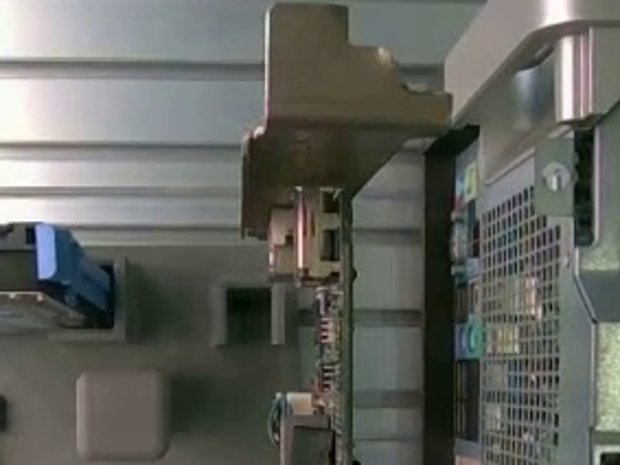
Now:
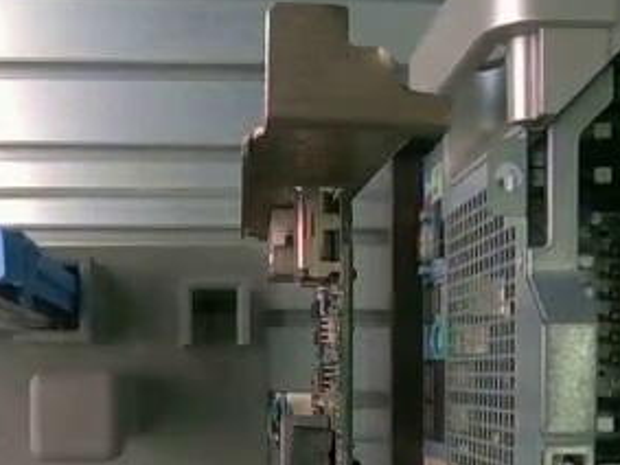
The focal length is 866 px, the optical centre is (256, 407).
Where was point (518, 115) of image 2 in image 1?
[565, 114]
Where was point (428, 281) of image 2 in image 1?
[461, 281]
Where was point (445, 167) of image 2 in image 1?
[480, 167]
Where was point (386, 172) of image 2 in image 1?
[410, 171]
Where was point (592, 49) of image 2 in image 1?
out of view
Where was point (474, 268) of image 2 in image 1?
[511, 268]
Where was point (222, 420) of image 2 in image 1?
[253, 419]
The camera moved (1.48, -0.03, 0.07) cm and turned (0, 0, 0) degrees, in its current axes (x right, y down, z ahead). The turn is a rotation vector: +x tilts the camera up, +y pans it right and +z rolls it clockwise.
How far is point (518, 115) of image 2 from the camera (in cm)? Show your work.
In image 1: (565, 114)
Lens distortion: small
With the camera's turn undone = (565, 114) rotated by (0, 0, 0) degrees = (565, 114)
Shift in x = 565 - 518 = 47 px
Pixels from centre = 565 - 256 = 309 px
Depth = (focal length · move right - pixels from centre · move ahead) / shift = (866 · 1.48 - 309 · 0.07) / 47 = (1281.68 - 21.63) / 47 = 1260.05 / 47 = 26.8 cm
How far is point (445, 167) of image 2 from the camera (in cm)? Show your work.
In image 1: (480, 167)
Lens distortion: small
With the camera's turn undone = (480, 167) rotated by (0, 0, 0) degrees = (480, 167)
Shift in x = 480 - 445 = 35 px
Pixels from centre = 480 - 256 = 224 px
Depth = (focal length · move right - pixels from centre · move ahead) / shift = (866 · 1.48 - 224 · 0.07) / 35 = (1281.68 - 15.68) / 35 = 1266 / 35 = 36.2 cm
